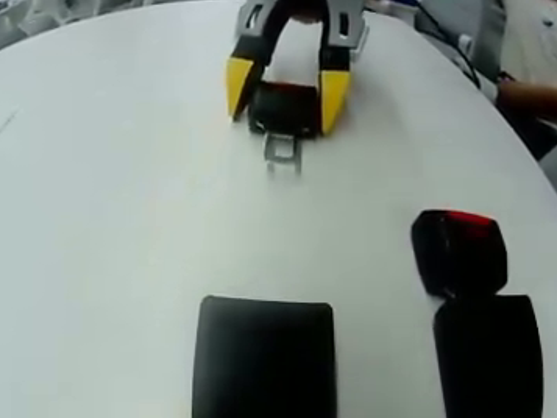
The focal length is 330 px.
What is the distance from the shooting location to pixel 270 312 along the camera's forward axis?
11.6cm

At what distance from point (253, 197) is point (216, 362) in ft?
0.360

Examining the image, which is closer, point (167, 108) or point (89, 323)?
point (89, 323)

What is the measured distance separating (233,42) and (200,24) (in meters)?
0.119

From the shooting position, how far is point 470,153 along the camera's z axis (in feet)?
0.869

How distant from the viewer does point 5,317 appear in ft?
0.413

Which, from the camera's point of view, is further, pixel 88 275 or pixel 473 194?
pixel 473 194

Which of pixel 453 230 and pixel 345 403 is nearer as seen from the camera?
pixel 345 403

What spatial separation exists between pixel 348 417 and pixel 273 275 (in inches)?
2.97

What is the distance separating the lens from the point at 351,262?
16.9 cm

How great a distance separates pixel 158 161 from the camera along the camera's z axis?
0.211 m

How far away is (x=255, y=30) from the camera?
0.784ft

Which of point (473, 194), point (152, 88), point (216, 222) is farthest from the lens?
point (152, 88)

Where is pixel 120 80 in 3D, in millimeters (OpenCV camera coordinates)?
(-156, -142, 301)

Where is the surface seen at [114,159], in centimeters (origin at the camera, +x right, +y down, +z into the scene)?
(-11.2, -3.9, 21.1)

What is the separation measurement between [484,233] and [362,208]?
0.074m

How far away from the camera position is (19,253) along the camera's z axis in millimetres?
154

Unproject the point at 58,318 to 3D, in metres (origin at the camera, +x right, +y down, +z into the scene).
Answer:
(-0.108, 0.049, 0.131)

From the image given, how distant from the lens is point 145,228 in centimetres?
17.2

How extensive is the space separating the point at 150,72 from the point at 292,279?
27.5cm

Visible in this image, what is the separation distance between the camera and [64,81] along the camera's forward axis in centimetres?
31.1

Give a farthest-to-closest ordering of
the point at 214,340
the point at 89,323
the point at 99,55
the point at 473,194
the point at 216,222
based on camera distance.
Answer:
the point at 99,55 → the point at 473,194 → the point at 216,222 → the point at 89,323 → the point at 214,340

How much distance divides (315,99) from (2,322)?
0.247 metres
